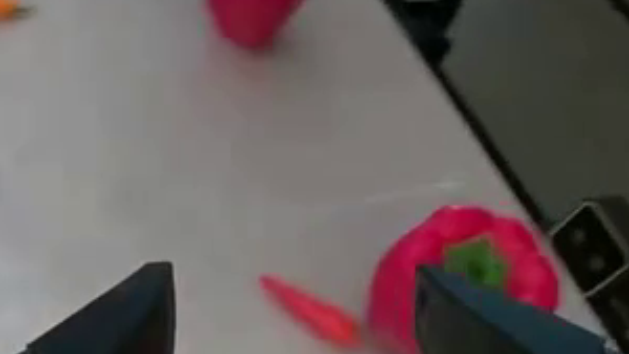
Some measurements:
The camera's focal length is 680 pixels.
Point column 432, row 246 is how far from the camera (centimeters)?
Relative to the camera, point column 432, row 246 sits at a depth of 30.9 centimeters.
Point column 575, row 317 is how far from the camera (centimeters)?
Relative to the camera, point column 575, row 317 sits at a depth of 39.4 centimeters.
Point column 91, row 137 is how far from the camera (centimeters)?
Relative to the camera, point column 91, row 137 sits at a depth of 39.0 centimeters.
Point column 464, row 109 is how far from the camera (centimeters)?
Relative to the camera, point column 464, row 109 sits at a depth of 50.0 centimeters.
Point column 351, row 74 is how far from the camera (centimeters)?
Relative to the camera, point column 351, row 74 sits at a depth of 48.8 centimeters.
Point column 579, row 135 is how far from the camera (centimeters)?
Relative to the camera, point column 579, row 135 sits at a depth of 188.8 centimeters.
